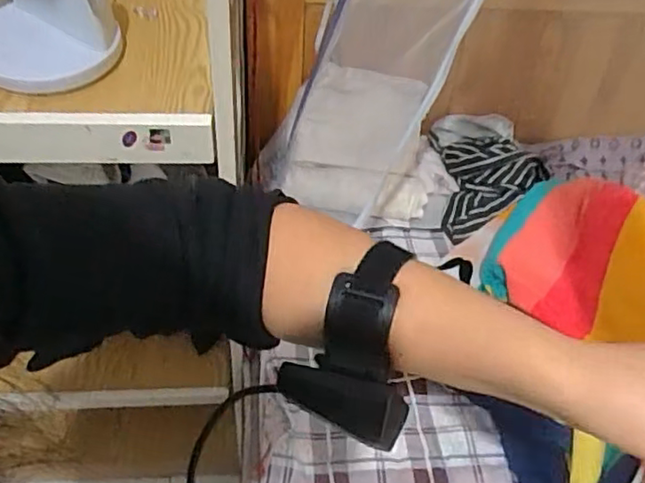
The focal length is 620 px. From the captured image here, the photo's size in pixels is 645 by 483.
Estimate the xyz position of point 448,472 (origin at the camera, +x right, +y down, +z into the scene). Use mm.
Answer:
(185, 341, 912)

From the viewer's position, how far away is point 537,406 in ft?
0.983

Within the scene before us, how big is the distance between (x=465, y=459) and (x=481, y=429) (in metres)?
0.057

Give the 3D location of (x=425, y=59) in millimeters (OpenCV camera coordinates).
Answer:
(190, -338, 1145)

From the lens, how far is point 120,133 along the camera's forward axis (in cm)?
59.4

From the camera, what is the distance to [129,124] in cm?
59.0

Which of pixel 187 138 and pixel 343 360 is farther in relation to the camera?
pixel 187 138

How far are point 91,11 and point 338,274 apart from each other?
424 mm

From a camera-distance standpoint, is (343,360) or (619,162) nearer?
(343,360)

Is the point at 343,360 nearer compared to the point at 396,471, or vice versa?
the point at 343,360

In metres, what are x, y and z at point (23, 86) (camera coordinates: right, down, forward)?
(-0.291, -0.151, 0.602)

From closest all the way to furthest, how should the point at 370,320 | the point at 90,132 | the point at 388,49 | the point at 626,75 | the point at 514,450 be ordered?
the point at 370,320
the point at 90,132
the point at 514,450
the point at 388,49
the point at 626,75

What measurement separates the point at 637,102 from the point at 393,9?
24.39 inches

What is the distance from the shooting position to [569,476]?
861mm

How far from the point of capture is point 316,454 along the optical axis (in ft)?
2.983

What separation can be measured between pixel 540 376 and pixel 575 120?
1249 millimetres

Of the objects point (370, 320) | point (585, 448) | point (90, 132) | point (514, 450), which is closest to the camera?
point (370, 320)

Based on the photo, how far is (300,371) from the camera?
34.3 centimetres

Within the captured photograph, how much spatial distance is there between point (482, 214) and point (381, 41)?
383 millimetres

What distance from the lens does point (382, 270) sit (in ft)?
1.077

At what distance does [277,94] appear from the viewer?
1296 millimetres

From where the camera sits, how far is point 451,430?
0.948m

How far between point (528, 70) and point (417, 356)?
113.9 centimetres
